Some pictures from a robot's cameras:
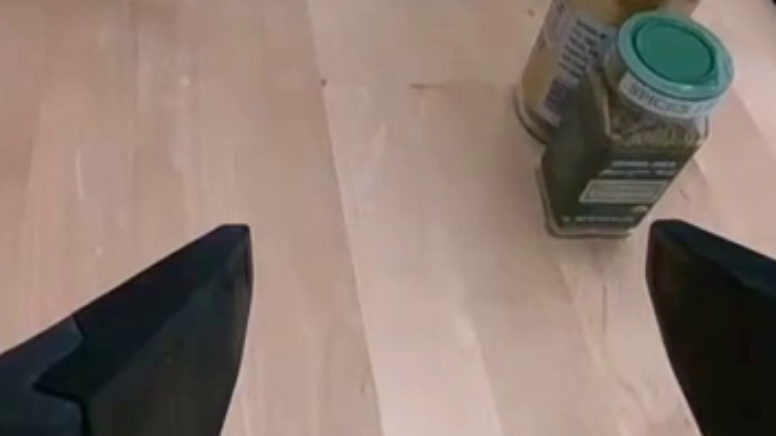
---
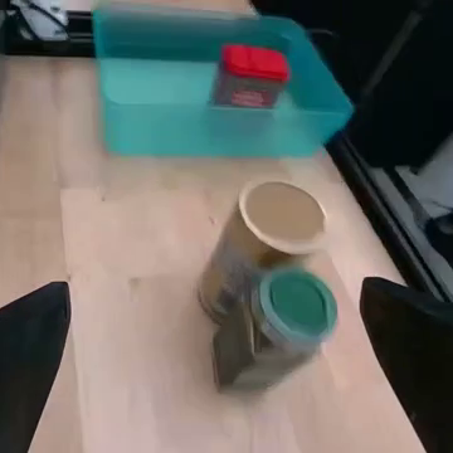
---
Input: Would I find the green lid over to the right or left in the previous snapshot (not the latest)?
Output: right
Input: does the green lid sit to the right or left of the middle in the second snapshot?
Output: right
